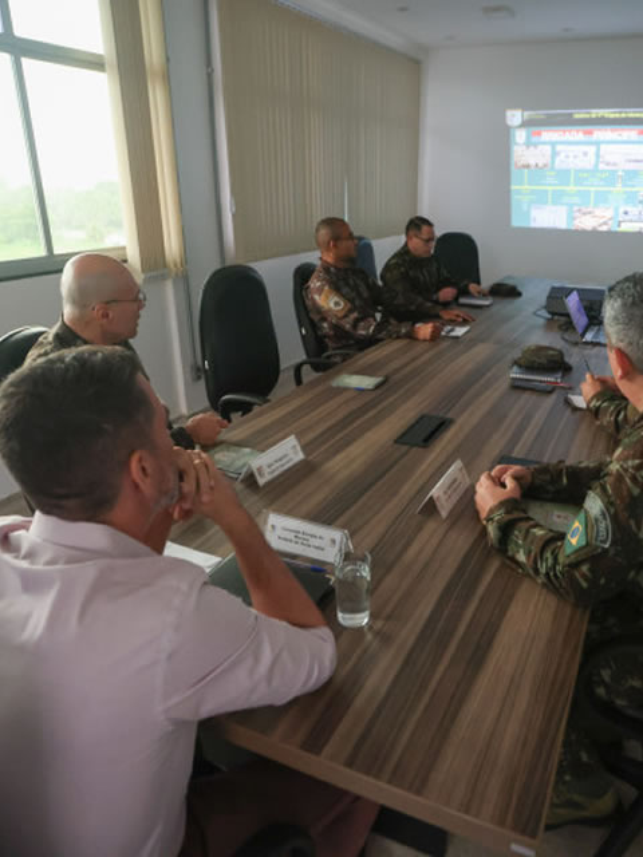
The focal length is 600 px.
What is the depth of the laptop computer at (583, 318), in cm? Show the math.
Endpoints: (573, 289), (595, 343)
True size ≈ 30.5 cm
Size in pixels = √((595 - 573)² + (343 - 289)²) = 58 px
Depth = focal length × true size / size in pixels = 600 × 30.5 / 58 = 315.5 cm
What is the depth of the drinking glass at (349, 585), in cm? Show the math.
Endpoints: (352, 551), (352, 629)
True size ≈ 14.1 cm
Size in pixels = 629 - 551 = 78 px
Depth = focal length × true size / size in pixels = 600 × 14.1 / 78 = 108.5 cm
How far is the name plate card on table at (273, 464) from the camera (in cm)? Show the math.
Endpoints: (252, 475), (300, 445)
True size ≈ 15.5 cm
Size in pixels = √((300 - 252)² + (475 - 445)²) = 57 px
Depth = focal length × true size / size in pixels = 600 × 15.5 / 57 = 163.2 cm
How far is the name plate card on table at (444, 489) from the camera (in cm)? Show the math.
Endpoints: (462, 461), (418, 513)
True size ≈ 16.8 cm
Size in pixels = √((462 - 418)² + (513 - 461)²) = 68 px
Depth = focal length × true size / size in pixels = 600 × 16.8 / 68 = 148.2 cm
